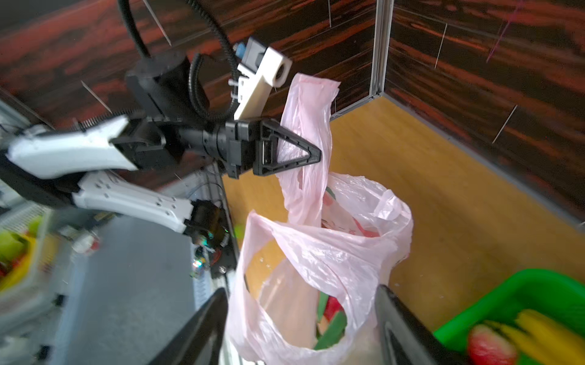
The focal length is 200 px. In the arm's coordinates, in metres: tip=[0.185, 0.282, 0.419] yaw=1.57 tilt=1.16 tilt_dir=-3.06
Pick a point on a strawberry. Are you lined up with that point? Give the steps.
Strawberry: pixel (491, 347)
Going straight down, the gripper lands at: (337, 343)
Gap right in the image ≈ 0.243 m
Gap up in the image ≈ -0.012 m
Image right, in the arm's axes = (cos(yaw), sin(yaw)) = (cos(1.57), sin(1.57)) = (0.001, 1.000)
Image up, in the arm's axes = (-sin(yaw), cos(yaw)) = (-1.000, 0.001)
Move = gap right × image right + gap up × image up = 0.243 × (0.001, 1.000) + (-0.012) × (-1.000, 0.001) = (0.012, 0.243) m
Target = tip + move = (0.185, 0.282) + (0.012, 0.243) = (0.197, 0.525) m
Length of the move = √(0.012² + 0.243²) = 0.243 m
Lined up (within 0.02 m)? 0.243 ≥ 0.02, so no
